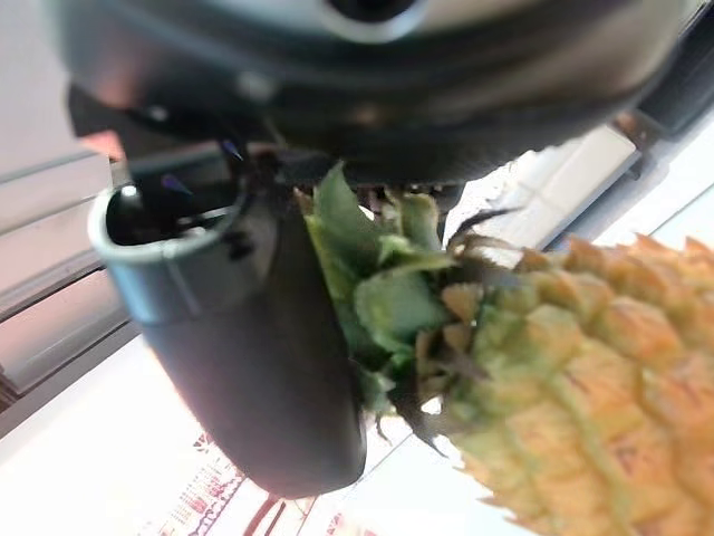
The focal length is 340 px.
[request] Let me know the depth of the spot at pixel column 600, row 505.
1) 3.0 centimeters
2) 5.9 centimeters
[reply] 2
[request] The spot at pixel column 493, row 369 from the spot at pixel column 600, row 505, distance?
1) 2.9 centimeters
2) 6.2 centimeters
[reply] 1
[request] From the viewpoint of this shot, is the spot at pixel column 251, row 66 under 3.2 centimeters away?
1) No
2) Yes
[reply] 1
[request] How far is the spot at pixel column 491, row 269 to the spot at pixel column 393, row 341, in centimetres?
[reply] 2.5 centimeters
[request] Find the distance between the spot at pixel column 241, row 379 and the spot at pixel column 495, row 275.
1) 11.4 centimeters
2) 5.4 centimeters
[reply] 2
[request] Quick one: depth of the spot at pixel column 393, row 341?
1) 7.3 centimeters
2) 3.9 centimeters
[reply] 1
[request] From where this photo was taken, how far away is the spot at pixel column 493, row 369?
1) 1.7 centimeters
2) 6.4 centimeters
3) 3.3 centimeters
[reply] 2
[request] What is the distance between the camera and the spot at pixel column 495, row 275?
1) 6.8 centimeters
2) 2.7 centimeters
3) 1.7 centimeters
4) 4.2 centimeters
[reply] 1
